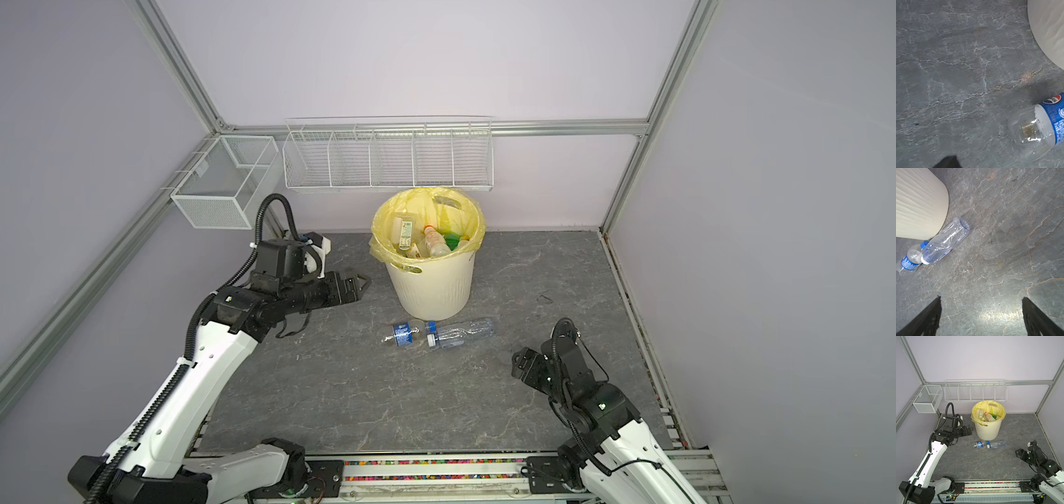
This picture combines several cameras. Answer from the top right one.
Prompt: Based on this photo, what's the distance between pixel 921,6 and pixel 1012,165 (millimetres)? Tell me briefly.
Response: Straight-line distance, pixel 921,6 to pixel 1012,165: 247 millimetres.

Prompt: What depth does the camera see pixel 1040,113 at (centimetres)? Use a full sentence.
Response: Measured from the camera, pixel 1040,113 is 31 centimetres away.

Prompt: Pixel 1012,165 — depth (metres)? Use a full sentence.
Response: Pixel 1012,165 has a depth from the camera of 0.36 metres.

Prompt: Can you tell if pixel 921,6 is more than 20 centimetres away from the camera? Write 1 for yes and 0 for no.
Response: 1

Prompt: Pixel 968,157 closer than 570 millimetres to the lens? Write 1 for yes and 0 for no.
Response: 1

